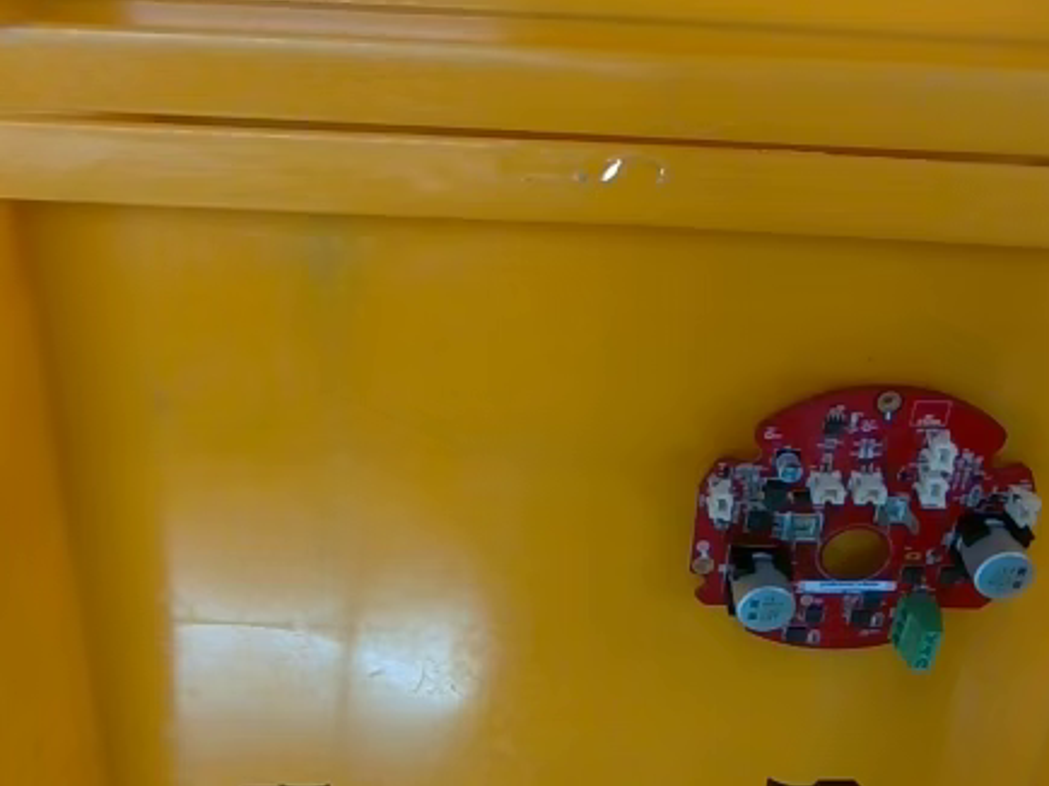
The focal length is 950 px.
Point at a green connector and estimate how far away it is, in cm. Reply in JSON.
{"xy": [917, 628], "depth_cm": 26.5}
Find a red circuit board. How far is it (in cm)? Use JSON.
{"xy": [886, 452], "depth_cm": 24.8}
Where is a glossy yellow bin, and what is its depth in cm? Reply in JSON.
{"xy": [399, 153], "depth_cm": 17.2}
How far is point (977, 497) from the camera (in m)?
0.255
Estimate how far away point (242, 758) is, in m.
0.302
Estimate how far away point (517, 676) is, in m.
0.290
